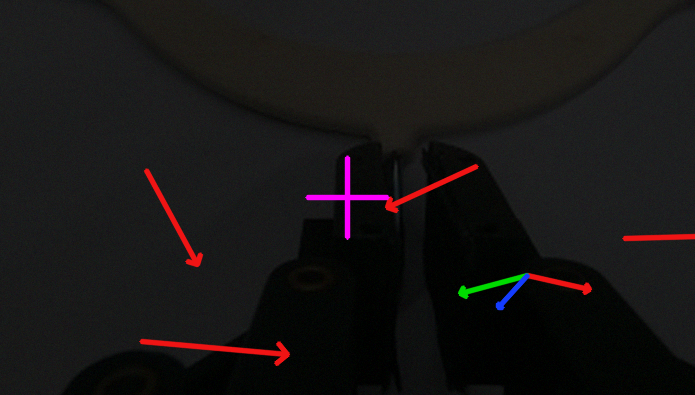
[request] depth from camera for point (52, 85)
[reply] It's roughly 120 mm from the lens.
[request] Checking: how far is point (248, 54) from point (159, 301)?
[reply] Somewhere around 55 mm.
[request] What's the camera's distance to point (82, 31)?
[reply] 125 mm.
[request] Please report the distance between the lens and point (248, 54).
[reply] That's 121 mm.
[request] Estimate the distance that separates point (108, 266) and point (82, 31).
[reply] I get 56 mm.
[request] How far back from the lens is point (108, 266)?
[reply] I'd say 108 mm.
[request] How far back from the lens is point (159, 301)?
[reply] Looks like 106 mm.
